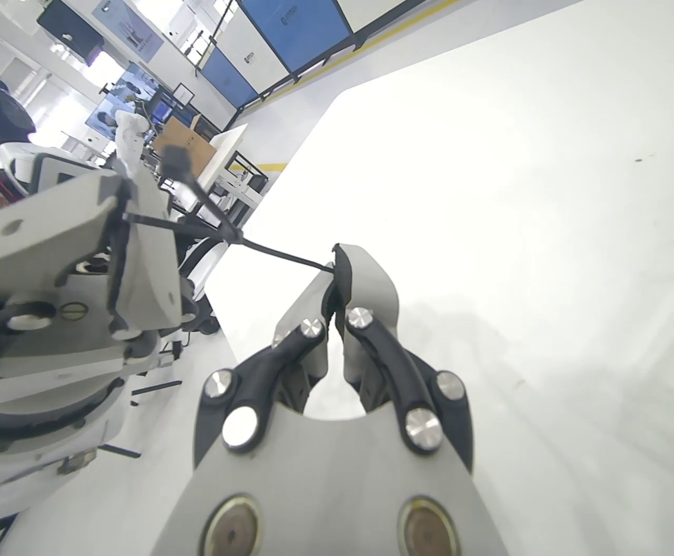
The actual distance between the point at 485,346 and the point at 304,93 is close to 337.8 cm.
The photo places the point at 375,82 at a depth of 48.8 cm.
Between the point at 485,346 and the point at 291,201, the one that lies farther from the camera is the point at 291,201.
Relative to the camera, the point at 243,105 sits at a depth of 416.7 cm.
